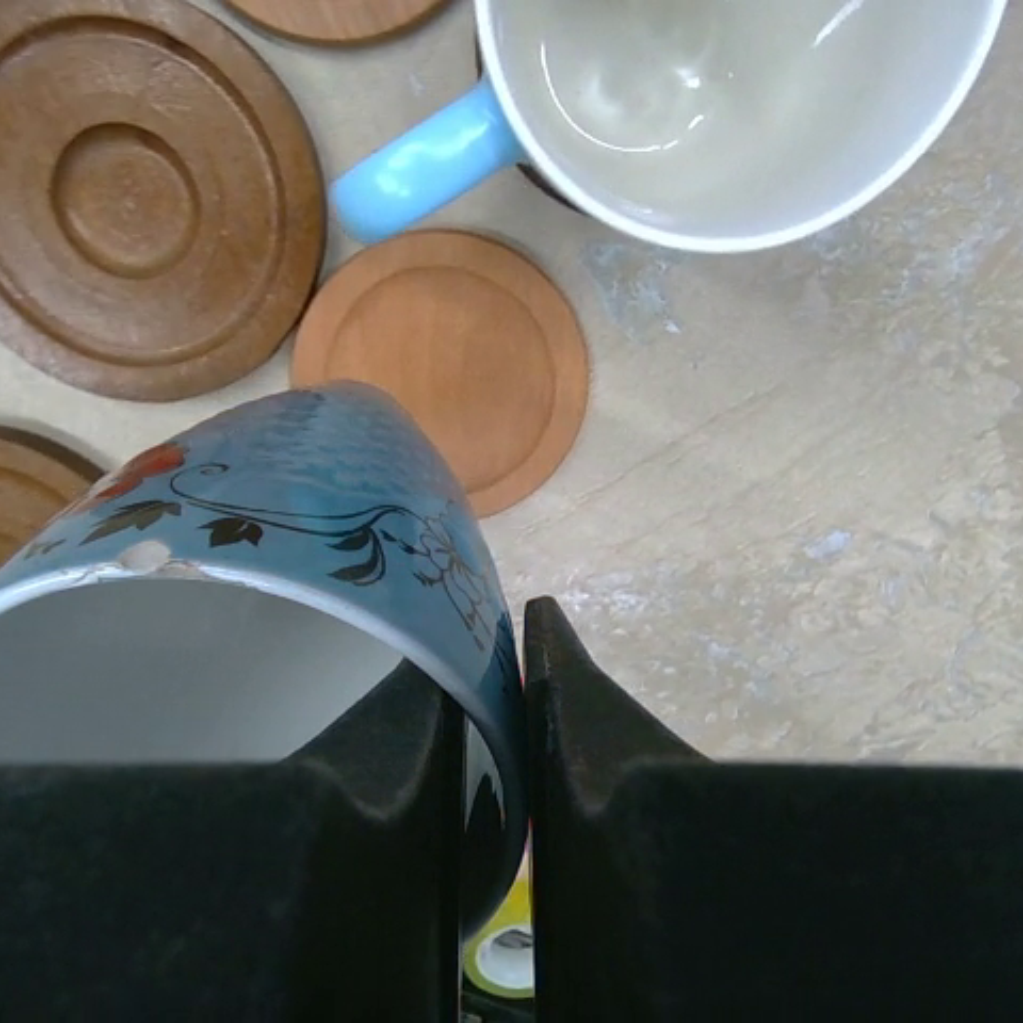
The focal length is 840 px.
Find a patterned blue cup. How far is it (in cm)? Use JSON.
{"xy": [241, 580], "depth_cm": 9.1}
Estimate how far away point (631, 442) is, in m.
0.27
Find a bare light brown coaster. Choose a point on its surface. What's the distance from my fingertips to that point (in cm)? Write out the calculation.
Where the fingertips would meet: at (497, 611), depth ≈ 15.0 cm
Bare light brown coaster: at (440, 318), depth ≈ 24.7 cm
Ahead = object depth - fingertip depth = 24.7 - 15.0 = 9.7 cm
Right of the fingertips ≈ -1.8 cm
Down from the fingertips ≈ -7.6 cm
Straight-line distance = sqrt(ahead^2 + right^2 + down^2) = sqrt(9.7^2 + (-1.8)^2 + (-7.6)^2) = 12.5 cm
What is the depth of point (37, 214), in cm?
23.0
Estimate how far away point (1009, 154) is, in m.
0.24
